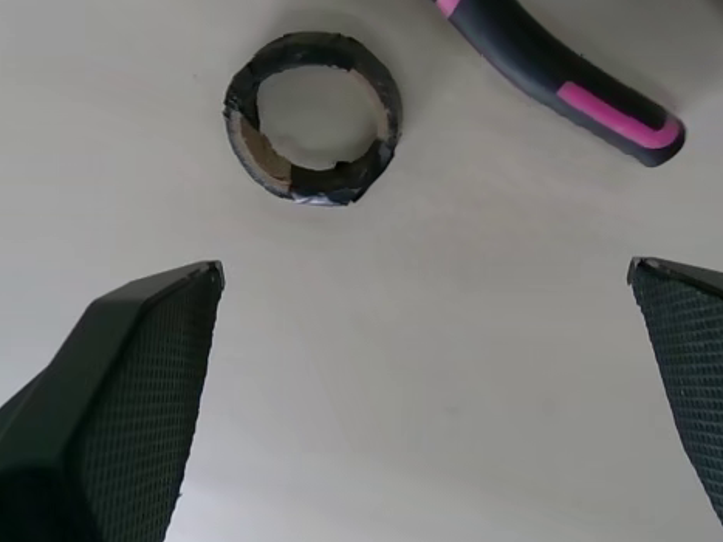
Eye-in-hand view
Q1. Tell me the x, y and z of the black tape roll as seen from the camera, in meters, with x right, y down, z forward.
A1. [-0.008, -0.011, 0.146]

